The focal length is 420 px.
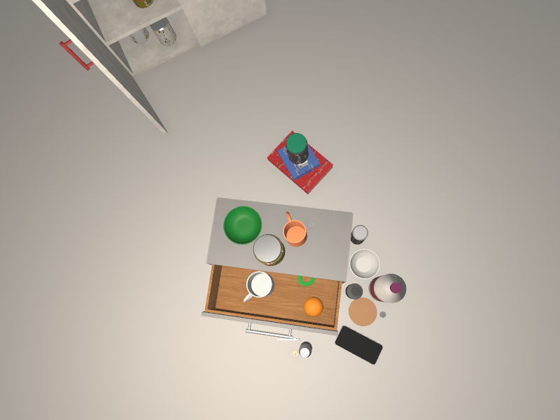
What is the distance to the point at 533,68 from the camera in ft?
5.27

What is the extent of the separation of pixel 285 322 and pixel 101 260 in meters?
0.81

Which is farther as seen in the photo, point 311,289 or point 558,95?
point 558,95

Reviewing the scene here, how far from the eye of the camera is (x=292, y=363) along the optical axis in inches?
58.33

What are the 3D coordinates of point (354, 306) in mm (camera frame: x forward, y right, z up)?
(1495, 266, -344)

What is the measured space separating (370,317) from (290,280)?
0.33 m

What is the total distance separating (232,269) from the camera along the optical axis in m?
1.42

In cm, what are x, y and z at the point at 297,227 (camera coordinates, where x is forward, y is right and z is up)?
(128.8, 5.5, -5.3)

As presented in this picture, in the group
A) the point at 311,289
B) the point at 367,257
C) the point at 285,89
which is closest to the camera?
the point at 311,289

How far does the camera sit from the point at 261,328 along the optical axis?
4.972ft

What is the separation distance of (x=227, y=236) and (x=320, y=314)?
40.4 cm

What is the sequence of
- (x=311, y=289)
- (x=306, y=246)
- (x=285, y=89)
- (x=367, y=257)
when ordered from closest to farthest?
(x=306, y=246) < (x=311, y=289) < (x=367, y=257) < (x=285, y=89)

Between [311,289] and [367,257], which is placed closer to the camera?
[311,289]

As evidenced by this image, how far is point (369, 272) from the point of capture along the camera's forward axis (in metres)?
1.51

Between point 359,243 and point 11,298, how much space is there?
4.444 feet

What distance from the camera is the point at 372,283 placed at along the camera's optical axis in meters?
1.44

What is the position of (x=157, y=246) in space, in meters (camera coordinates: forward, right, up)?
(1.613, -0.471, -0.142)

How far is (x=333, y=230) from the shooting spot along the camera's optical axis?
4.198ft

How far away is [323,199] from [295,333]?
0.50 meters

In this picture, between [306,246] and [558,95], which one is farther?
[558,95]

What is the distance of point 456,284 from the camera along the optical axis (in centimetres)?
148.0

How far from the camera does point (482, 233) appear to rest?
4.940ft

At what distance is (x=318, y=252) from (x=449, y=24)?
1.11 meters
